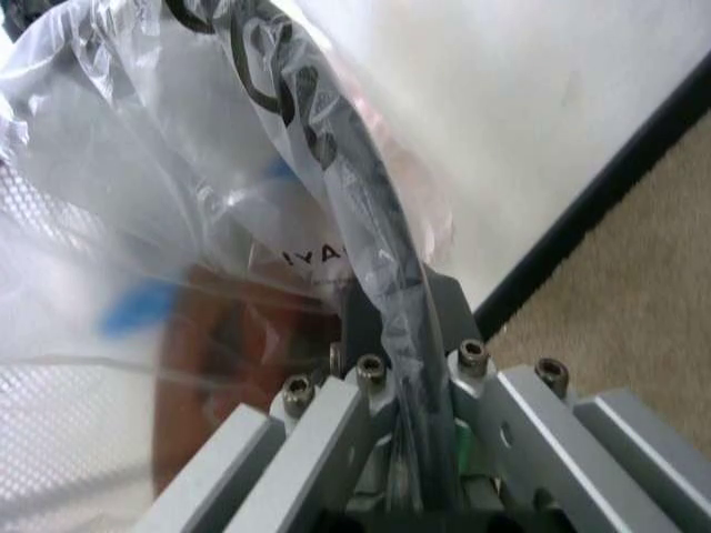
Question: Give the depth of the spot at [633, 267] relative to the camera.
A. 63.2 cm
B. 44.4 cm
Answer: B. 44.4 cm

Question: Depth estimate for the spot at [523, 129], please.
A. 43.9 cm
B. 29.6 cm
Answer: A. 43.9 cm

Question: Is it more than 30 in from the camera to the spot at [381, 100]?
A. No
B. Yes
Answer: A. No

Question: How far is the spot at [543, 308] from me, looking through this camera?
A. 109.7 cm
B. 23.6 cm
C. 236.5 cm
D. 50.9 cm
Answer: D. 50.9 cm

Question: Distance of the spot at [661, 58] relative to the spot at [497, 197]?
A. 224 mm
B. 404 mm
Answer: A. 224 mm

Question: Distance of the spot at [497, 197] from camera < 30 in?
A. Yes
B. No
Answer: A. Yes

